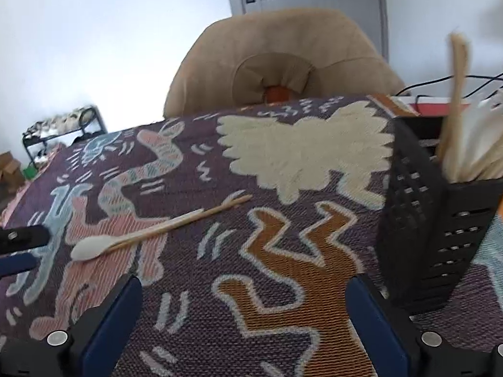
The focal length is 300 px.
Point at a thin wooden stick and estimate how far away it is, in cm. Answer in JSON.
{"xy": [146, 234], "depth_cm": 29.7}
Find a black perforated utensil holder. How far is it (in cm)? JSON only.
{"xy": [433, 225], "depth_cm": 12.7}
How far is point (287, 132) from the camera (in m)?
0.42
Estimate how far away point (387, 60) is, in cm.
148.1
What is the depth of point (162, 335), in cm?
20.7
